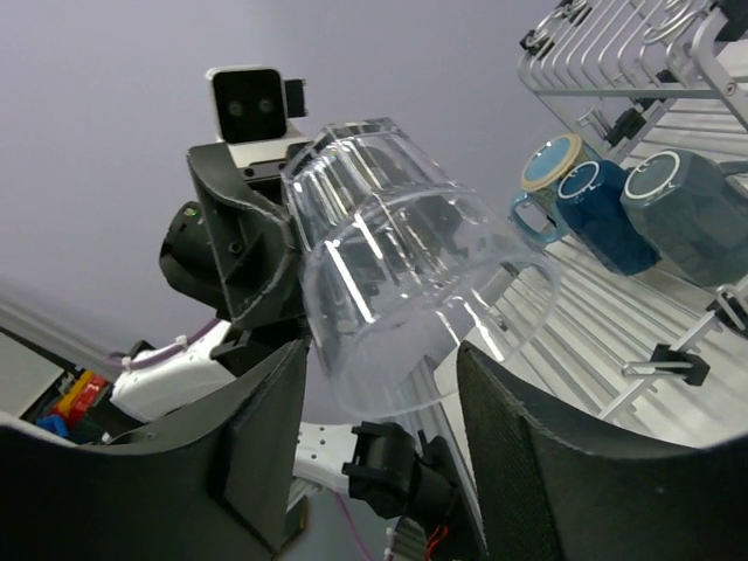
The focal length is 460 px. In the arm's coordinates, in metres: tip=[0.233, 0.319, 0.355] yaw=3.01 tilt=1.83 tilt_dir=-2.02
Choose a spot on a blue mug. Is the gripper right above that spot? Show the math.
Blue mug: pixel (588, 203)
Spot straight below the gripper: (379, 343)
Error right in the picture ≈ 0.093 m
Error up in the picture ≈ 0.304 m
Picture right, in the arm's axes = (cos(yaw), sin(yaw)) = (cos(3.01), sin(3.01)) = (-0.991, 0.131)
Picture up, in the arm's axes = (-sin(yaw), cos(yaw)) = (-0.131, -0.991)
Move = error right × picture right + error up × picture up = 0.093 × (-0.991, 0.131) + 0.304 × (-0.131, -0.991) = (-0.132, -0.289) m
New position = tip + move = (0.233, 0.319) + (-0.132, -0.289) = (0.101, 0.030) m
Distance to move = √((-0.132)² + (-0.289)²) = 0.318 m
Lined up (within 0.02 m)? 0.318 ≥ 0.02, so no
